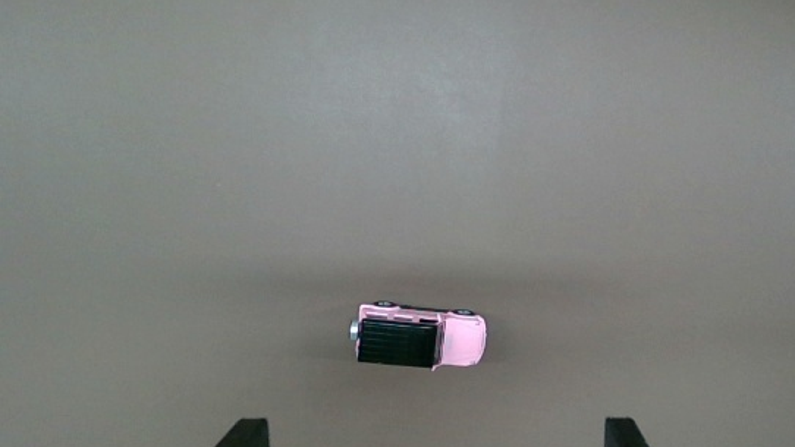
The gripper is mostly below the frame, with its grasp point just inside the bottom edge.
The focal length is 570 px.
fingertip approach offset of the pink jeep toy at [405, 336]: 0.36 m
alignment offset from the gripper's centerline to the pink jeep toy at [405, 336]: left by 0.05 m; down by 0.08 m
